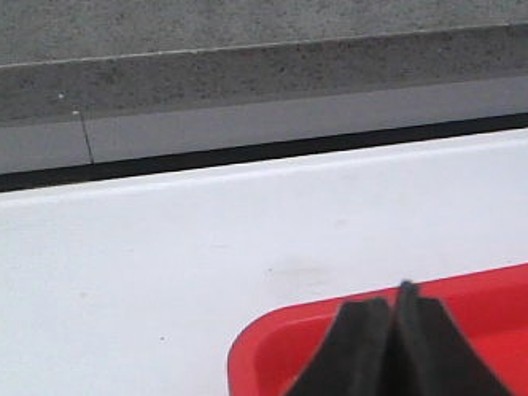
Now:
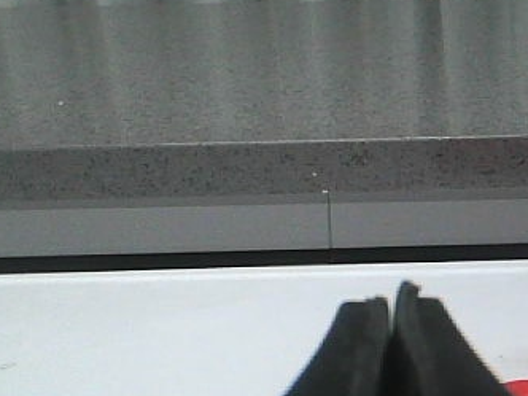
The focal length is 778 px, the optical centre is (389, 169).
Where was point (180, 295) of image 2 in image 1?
out of view
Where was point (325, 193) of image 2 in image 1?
[75, 113]
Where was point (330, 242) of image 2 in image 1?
[90, 158]
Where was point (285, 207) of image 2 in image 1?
[33, 130]
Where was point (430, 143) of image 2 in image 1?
[184, 57]
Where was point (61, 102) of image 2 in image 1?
out of view
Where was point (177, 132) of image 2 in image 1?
out of view
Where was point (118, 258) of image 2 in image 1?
out of view
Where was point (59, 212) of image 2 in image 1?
out of view
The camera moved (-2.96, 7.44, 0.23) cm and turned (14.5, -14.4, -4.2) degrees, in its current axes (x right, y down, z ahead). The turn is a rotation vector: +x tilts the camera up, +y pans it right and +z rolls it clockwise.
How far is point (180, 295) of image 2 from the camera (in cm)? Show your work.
In image 1: out of view, so can't triangulate
Estimated depth ~ 54.3 cm
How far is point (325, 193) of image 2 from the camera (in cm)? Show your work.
In image 1: (75, 113)
Lens distortion: small
With the camera's turn undone = (75, 113) rotated by (-14.5, 14.4, 4.2) degrees = (282, 295)
Disparity in y = 295 - 193 = 102 px
Pixels from centre = 295 - 169 = 126 px
Depth = (focal length * move down - pixels from centre * move ahead) / disparity = (778 * 7.44 - 126 * 0.23) / 102 = (5788.32 - 28.98) / 102 = 5759.34 / 102 = 56.5 cm
